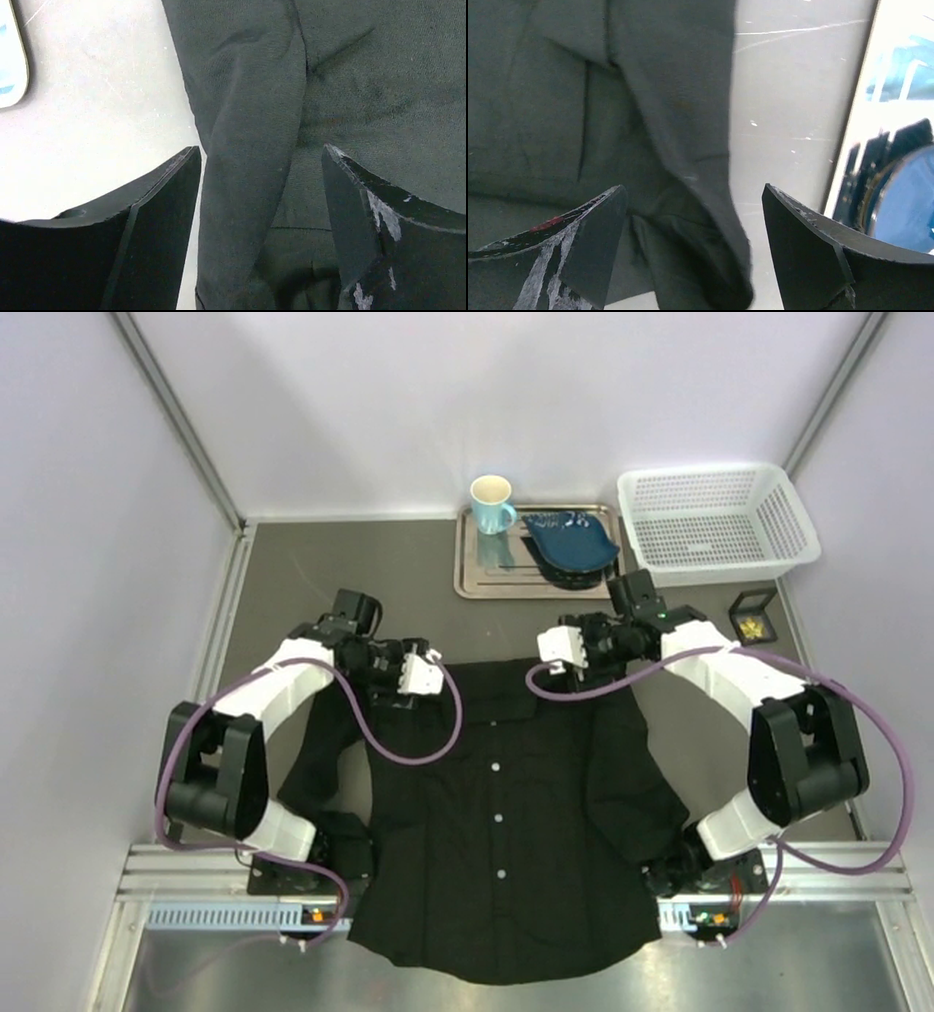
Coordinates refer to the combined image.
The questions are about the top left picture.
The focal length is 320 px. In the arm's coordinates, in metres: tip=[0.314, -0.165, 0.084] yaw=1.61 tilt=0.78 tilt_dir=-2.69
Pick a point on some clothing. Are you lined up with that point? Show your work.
Clothing: at (385, 40)
Spot straight below the gripper: (274, 145)
Gap right in the image ≈ 0.050 m
Gap up in the image ≈ 0.054 m
Image right, in the arm's axes = (cos(yaw), sin(yaw)) = (cos(1.61), sin(1.61)) = (-0.039, 0.999)
Image up, in the arm's axes = (-sin(yaw), cos(yaw)) = (-0.999, -0.039)
Move = gap right × image right + gap up × image up = 0.050 × (-0.039, 0.999) + 0.054 × (-0.999, -0.039) = (-0.056, 0.048) m
Goal = tip + move = (0.314, -0.165) + (-0.056, 0.048) = (0.258, -0.117) m
Length of the move = √((-0.056)² + 0.048²) = 0.074 m
Lined up (within 0.02 m)? 0.074 ≥ 0.02, so no
